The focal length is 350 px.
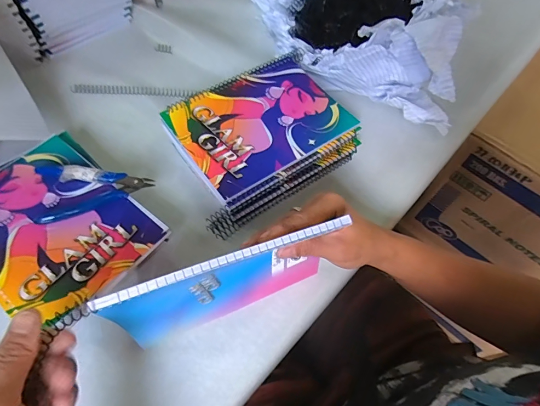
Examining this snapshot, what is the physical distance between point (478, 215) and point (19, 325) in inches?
28.05

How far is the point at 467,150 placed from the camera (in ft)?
1.97

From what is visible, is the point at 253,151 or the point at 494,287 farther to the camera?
the point at 253,151

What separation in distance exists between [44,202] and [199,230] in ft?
0.54

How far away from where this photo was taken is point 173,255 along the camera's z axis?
400mm

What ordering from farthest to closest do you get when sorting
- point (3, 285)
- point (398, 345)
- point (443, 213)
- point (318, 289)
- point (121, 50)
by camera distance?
1. point (443, 213)
2. point (121, 50)
3. point (398, 345)
4. point (318, 289)
5. point (3, 285)

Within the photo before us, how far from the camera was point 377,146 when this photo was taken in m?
0.49

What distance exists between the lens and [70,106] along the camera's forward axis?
51.0cm

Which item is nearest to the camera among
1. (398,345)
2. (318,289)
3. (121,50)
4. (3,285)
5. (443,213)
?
(3,285)

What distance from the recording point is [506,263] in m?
0.69

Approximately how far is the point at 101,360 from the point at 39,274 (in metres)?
0.10

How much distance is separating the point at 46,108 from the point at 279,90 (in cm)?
33.2

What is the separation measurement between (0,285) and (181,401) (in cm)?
19.5

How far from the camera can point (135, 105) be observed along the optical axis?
0.52 meters

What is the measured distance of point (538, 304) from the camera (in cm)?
33.0

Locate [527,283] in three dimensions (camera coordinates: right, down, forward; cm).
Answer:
(24.8, 7.7, 34.2)

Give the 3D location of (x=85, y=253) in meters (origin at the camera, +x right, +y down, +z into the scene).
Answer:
(-0.182, 0.050, 0.351)

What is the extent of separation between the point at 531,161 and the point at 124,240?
1.965 ft

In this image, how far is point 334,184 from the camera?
464mm

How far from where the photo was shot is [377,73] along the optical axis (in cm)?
49.2

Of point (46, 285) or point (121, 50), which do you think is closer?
point (46, 285)

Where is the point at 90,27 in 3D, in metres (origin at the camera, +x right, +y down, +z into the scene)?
(-0.295, -0.287, 0.581)

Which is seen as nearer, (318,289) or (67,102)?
(318,289)
